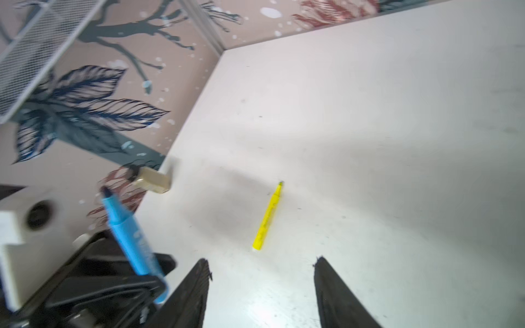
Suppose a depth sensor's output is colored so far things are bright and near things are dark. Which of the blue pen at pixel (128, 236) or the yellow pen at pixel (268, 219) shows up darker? the blue pen
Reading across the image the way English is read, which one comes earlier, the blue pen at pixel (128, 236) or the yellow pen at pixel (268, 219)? the blue pen
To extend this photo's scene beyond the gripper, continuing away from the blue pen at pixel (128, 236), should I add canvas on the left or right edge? right
